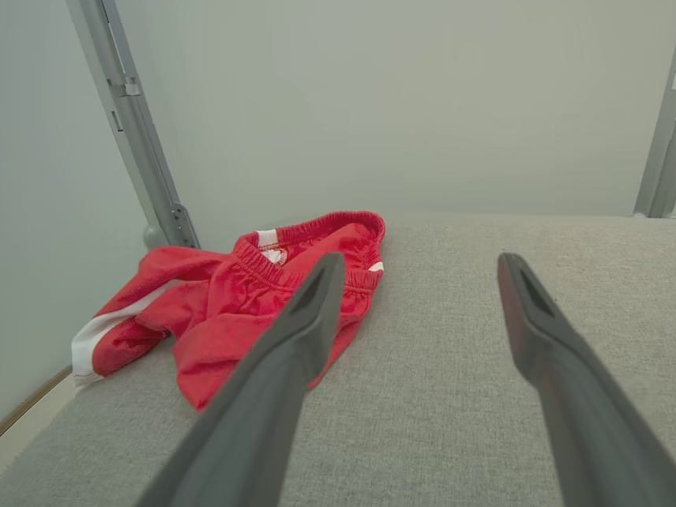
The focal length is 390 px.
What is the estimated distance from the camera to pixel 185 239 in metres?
0.939

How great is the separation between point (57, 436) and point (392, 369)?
0.227 metres

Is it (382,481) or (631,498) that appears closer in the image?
(631,498)

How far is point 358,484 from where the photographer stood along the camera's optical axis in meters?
0.203

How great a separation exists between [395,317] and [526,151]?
1.724ft

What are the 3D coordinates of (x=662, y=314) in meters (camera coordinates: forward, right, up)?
(0.249, 0.240, -0.046)

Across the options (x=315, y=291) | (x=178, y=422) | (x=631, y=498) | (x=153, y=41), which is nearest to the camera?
(x=631, y=498)

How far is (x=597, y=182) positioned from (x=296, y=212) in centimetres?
60.7

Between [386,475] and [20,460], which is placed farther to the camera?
[20,460]

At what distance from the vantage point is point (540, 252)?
346 millimetres

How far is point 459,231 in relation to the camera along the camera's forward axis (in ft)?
1.330

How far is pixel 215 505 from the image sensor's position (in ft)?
0.185

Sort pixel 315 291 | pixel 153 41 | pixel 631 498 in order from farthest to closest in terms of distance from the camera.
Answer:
pixel 153 41
pixel 315 291
pixel 631 498

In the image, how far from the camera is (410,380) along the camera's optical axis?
248 millimetres

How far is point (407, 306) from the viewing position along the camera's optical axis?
1.011ft

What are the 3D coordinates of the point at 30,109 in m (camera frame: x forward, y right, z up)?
(0.582, -0.419, 0.199)

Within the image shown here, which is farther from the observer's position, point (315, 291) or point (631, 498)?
point (315, 291)

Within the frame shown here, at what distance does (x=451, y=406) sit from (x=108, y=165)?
2.326 feet

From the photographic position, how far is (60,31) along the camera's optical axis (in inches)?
24.16

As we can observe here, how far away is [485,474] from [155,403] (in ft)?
0.712

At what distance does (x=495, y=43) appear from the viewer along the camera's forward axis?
0.590 m

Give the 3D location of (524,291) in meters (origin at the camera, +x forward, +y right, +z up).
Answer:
(0.086, 0.044, -0.009)

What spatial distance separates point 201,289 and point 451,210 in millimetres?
579
